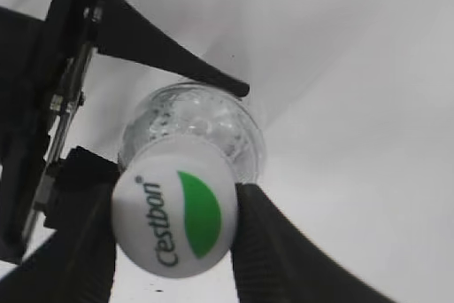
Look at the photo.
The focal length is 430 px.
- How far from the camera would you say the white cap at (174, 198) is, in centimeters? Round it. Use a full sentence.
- Looking through the camera, the white cap at (174, 198) is about 10 cm away.
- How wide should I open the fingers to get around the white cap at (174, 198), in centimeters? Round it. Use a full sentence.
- To grasp the white cap at (174, 198), the gripper must open about 3 cm.
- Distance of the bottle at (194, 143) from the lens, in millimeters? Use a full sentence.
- Relative to the camera, the bottle at (194, 143) sits at a depth of 114 mm.
